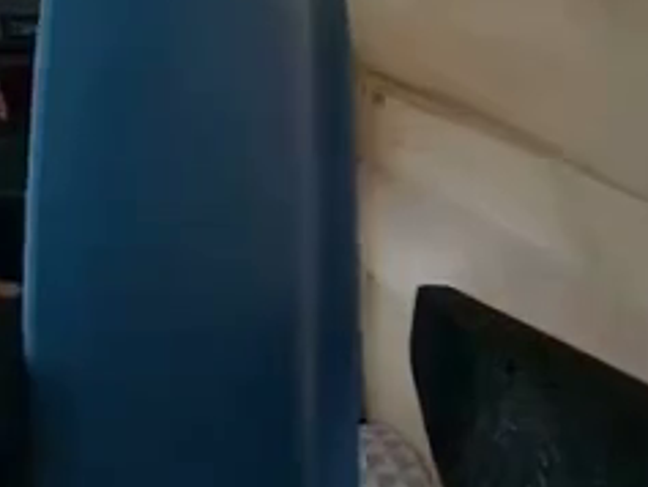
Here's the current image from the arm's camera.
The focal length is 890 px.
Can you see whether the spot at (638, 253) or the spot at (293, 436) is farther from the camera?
spot at (638, 253)
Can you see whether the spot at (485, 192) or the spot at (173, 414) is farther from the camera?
spot at (485, 192)
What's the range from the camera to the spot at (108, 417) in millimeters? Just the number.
82
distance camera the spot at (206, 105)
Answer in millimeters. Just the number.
85
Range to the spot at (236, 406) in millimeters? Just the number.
85
